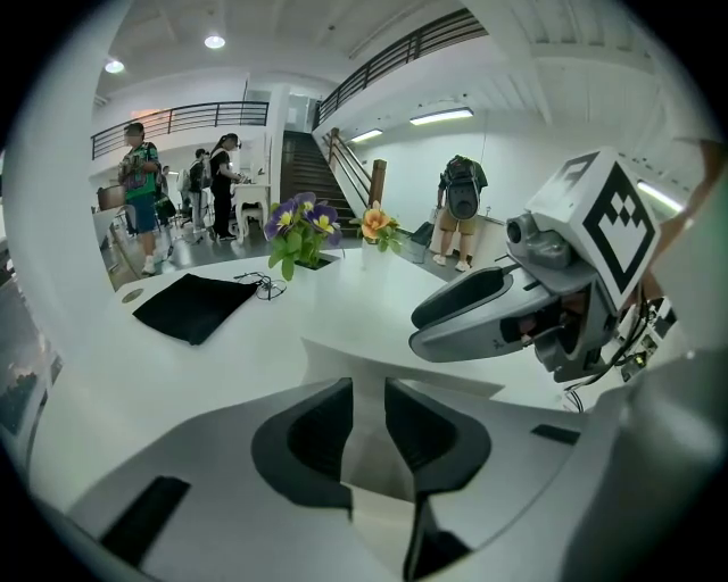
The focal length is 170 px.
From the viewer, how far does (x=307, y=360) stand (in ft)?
0.569

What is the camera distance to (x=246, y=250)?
177.9cm

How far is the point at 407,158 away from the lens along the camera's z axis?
113.29 inches

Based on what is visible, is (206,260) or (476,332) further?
(206,260)

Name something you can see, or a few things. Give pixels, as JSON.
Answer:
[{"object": "glasses case", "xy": [196, 309]}]

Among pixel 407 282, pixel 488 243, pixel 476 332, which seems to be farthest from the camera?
pixel 488 243

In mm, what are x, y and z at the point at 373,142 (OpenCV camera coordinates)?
(198, -3733, 3393)

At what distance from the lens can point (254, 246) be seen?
1.914m

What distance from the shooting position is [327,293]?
27.2 cm

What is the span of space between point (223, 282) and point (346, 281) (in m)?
0.236

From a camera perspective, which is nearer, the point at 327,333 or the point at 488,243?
the point at 327,333

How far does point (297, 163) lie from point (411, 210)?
248.1cm

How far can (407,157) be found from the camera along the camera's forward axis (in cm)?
287.0

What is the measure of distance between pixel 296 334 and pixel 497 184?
299.8 centimetres

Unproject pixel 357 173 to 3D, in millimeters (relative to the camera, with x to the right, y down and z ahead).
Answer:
(-141, -2216, 2743)

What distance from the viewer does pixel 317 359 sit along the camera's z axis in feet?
0.579

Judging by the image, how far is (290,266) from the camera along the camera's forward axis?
18.9 centimetres

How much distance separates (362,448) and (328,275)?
0.697ft
